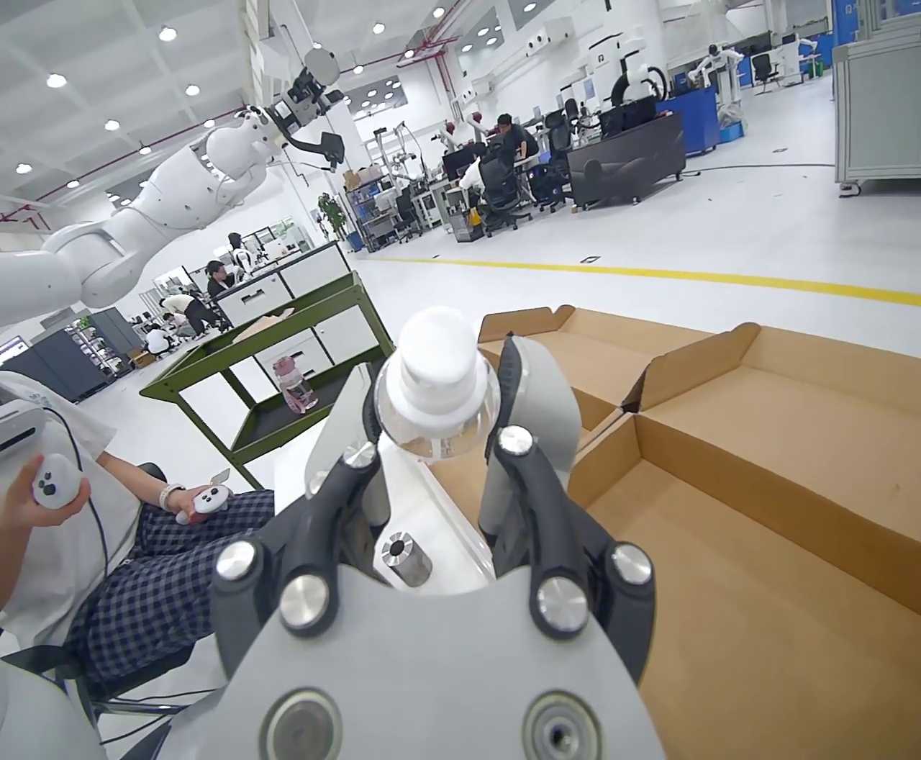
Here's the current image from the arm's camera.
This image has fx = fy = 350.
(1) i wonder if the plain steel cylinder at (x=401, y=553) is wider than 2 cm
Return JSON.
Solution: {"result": true}
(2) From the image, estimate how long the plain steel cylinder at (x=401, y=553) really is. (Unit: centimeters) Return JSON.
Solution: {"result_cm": 6.1}
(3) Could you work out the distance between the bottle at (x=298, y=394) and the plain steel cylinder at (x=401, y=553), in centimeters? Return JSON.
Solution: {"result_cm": 103.2}
